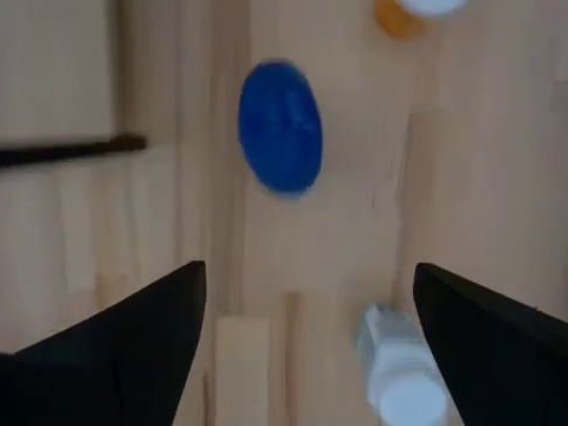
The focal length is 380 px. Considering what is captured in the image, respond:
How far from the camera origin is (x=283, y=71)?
185 mm

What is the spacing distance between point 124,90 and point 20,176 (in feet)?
0.346

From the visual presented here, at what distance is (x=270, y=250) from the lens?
0.287m

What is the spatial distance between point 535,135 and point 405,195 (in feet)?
0.315

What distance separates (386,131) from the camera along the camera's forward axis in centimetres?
26.6

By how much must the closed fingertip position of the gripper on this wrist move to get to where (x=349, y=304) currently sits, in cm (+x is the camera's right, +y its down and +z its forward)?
(4.0, 5.0, 18.4)

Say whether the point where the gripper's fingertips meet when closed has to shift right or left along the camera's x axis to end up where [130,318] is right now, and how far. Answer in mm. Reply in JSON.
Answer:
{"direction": "left", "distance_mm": 38}

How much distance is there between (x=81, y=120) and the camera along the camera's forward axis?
22.9 cm

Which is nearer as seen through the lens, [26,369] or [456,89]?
[26,369]

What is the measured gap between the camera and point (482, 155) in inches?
10.49

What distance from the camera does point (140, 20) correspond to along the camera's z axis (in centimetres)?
25.8

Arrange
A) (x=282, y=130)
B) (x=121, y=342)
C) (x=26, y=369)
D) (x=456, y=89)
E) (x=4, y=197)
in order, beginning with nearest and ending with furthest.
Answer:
(x=26, y=369), (x=121, y=342), (x=282, y=130), (x=456, y=89), (x=4, y=197)

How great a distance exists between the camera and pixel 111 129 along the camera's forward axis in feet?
0.753

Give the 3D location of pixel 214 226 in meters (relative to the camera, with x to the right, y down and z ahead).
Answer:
(-0.052, 0.010, 0.285)

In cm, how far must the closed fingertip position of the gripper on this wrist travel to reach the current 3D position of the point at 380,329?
16.7

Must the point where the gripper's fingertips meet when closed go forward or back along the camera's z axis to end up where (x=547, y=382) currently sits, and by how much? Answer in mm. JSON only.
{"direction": "back", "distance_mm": 47}

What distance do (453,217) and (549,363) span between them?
229 mm

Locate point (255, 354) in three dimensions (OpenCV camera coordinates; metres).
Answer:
(-0.023, 0.113, 0.306)

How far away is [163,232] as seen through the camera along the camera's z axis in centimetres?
28.8

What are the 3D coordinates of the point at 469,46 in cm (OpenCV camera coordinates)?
(12.2, -11.0, 25.2)

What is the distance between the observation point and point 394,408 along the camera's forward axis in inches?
8.51

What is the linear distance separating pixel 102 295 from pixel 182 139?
0.141 metres

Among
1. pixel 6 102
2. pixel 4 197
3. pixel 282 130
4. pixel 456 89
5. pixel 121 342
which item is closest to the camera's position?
pixel 121 342

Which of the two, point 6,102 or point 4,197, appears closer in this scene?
point 6,102

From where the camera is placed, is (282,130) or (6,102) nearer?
(282,130)

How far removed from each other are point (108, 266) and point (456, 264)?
265mm

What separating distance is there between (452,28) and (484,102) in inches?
2.08
